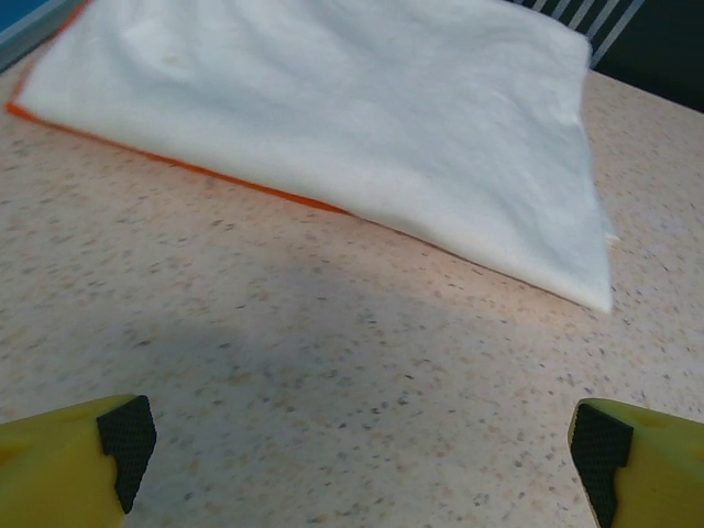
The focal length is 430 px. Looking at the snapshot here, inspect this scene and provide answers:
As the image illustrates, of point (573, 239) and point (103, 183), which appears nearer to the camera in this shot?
point (103, 183)

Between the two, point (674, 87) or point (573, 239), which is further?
point (674, 87)

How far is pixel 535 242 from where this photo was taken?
0.674 ft

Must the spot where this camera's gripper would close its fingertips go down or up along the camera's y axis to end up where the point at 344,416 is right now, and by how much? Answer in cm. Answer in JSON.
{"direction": "down", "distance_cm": 2.5}

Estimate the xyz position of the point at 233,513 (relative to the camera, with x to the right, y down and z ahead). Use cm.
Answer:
(-3.9, 8.3, 14.1)

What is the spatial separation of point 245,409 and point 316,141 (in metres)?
0.115

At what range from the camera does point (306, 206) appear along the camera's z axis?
219mm

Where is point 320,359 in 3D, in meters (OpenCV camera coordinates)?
(-0.013, 0.039, 0.177)

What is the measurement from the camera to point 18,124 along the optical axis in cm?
20.4

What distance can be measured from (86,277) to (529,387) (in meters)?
0.196

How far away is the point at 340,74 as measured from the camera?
223mm

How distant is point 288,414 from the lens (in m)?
0.162

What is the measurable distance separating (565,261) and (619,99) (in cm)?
25.1

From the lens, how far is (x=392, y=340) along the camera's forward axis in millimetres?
190

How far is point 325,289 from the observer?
19.5 centimetres

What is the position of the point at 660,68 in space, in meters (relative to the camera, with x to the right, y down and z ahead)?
(0.289, -0.182, 0.397)

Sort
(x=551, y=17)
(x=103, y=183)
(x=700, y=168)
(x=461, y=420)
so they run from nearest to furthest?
(x=461, y=420) < (x=103, y=183) < (x=700, y=168) < (x=551, y=17)

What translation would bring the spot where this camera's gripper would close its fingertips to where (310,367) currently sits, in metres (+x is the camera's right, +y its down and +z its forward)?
(-0.018, 0.008, 0.081)

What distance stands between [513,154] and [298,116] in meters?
0.116

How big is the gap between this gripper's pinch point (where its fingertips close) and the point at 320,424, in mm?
76

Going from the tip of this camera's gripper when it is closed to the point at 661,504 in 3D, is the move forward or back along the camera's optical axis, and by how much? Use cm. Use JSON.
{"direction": "back", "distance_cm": 2.6}

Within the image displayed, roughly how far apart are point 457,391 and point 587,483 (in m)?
0.097

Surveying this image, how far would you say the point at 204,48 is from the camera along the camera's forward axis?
0.702ft

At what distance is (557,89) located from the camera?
11.22 inches

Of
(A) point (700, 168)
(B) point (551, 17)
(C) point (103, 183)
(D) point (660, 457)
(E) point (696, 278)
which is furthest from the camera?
(B) point (551, 17)
